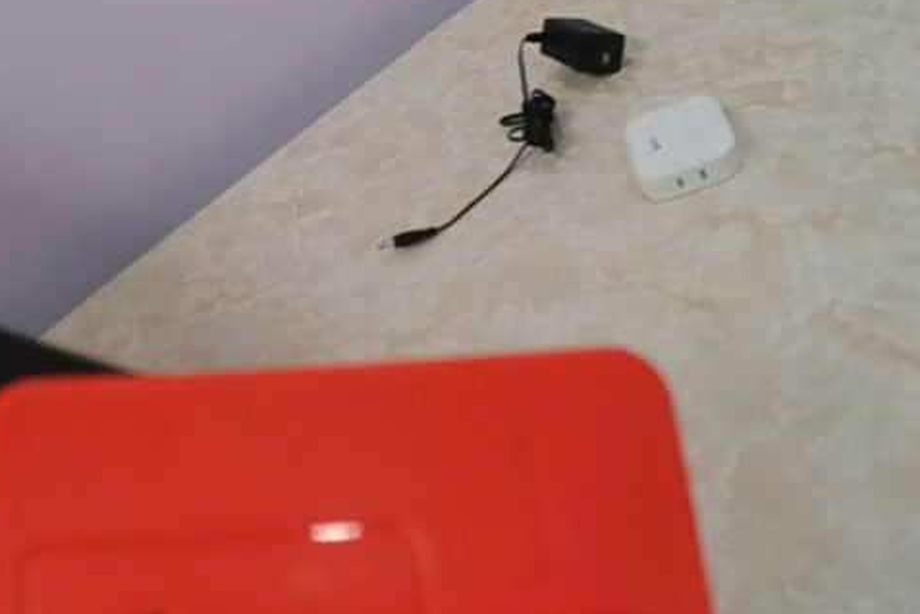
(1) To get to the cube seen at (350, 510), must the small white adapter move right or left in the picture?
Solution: left
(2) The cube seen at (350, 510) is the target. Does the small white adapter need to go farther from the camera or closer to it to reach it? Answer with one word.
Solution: closer
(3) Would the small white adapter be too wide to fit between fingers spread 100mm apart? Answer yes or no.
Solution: no
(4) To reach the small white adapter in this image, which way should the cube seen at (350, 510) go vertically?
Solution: up
